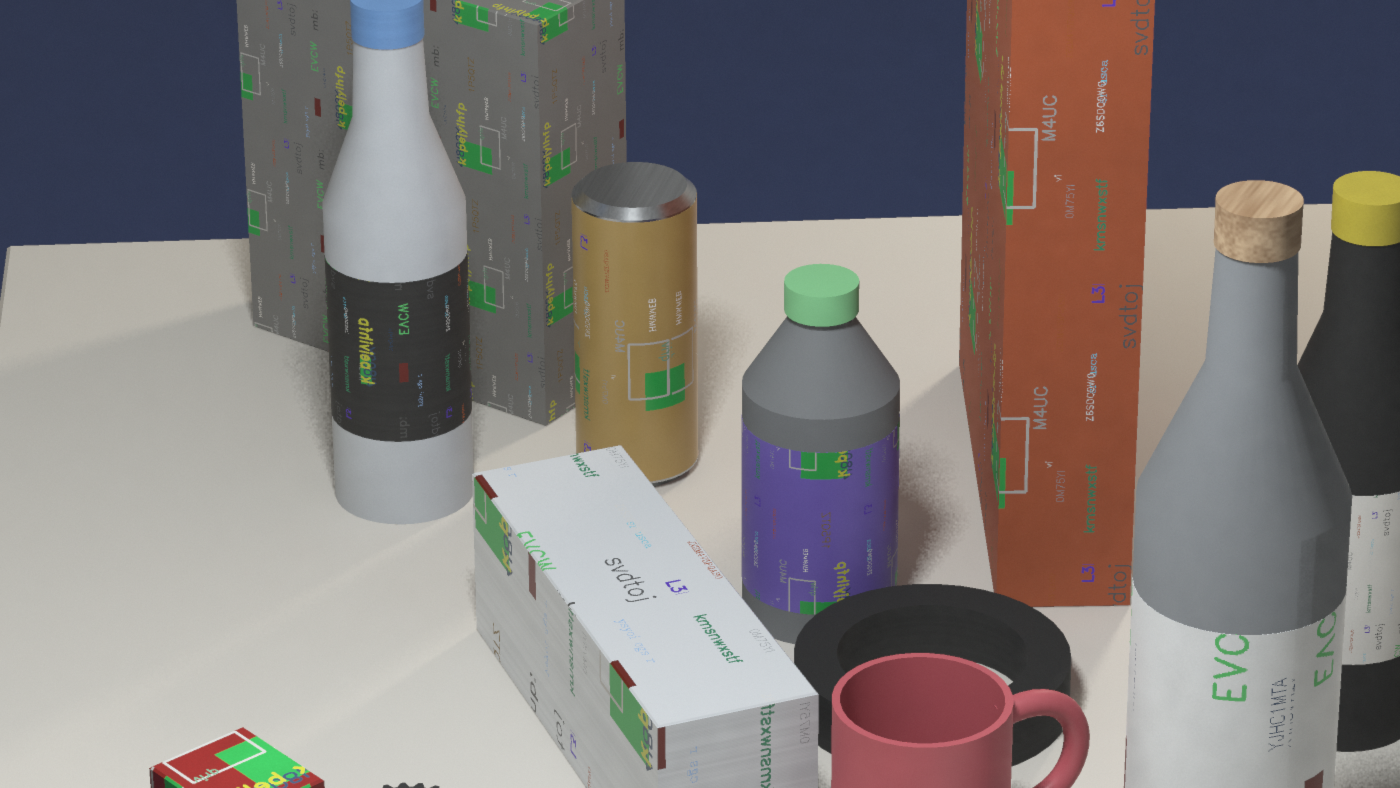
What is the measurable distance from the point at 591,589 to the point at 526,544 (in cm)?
4.4

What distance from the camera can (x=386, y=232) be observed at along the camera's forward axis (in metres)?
2.066

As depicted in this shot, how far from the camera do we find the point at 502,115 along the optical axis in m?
2.149

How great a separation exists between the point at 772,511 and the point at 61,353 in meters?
0.413

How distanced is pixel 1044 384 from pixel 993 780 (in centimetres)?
22.6

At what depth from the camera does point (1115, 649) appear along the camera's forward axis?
2036 mm

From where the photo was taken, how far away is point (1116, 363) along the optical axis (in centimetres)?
201.3

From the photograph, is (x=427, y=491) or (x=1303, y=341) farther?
(x=1303, y=341)

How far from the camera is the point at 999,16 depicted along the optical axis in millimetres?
2000

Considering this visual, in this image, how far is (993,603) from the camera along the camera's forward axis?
202.1cm

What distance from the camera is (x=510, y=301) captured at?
2.189 m

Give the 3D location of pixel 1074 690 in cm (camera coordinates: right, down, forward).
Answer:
(15.0, 11.9, 200.8)

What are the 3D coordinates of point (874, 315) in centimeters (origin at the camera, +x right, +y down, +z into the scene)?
(8.0, -3.6, 230.1)

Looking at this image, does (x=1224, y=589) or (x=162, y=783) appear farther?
(x=1224, y=589)

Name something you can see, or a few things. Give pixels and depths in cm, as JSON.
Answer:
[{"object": "bottle", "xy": [397, 287], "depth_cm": 207.7}, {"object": "can", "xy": [636, 316], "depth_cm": 211.4}]

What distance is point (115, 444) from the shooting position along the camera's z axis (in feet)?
7.200

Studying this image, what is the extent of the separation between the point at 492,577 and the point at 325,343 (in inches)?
11.19

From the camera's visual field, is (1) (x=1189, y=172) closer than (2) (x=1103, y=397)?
No
